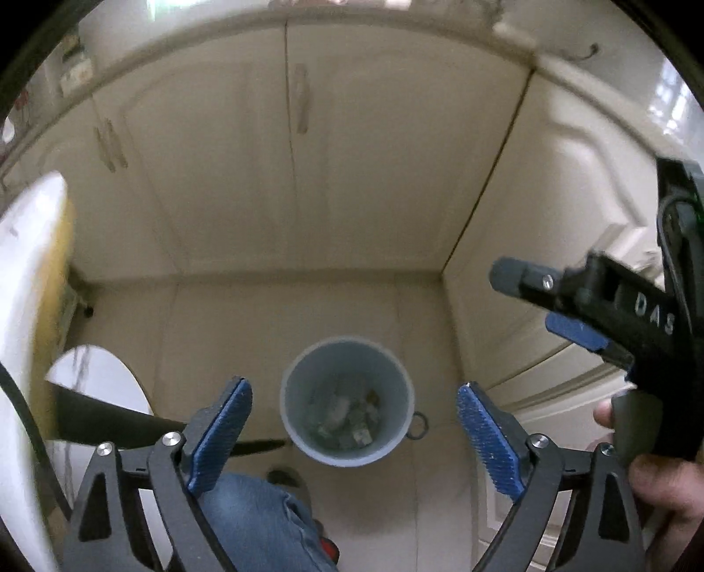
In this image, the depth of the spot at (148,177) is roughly 0.468 meters.
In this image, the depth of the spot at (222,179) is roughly 0.518 meters.
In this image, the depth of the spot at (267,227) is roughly 0.669 meters.
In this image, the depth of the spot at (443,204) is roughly 0.613 meters.
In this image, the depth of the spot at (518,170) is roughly 0.479 meters.
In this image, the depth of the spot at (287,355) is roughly 0.818 meters.
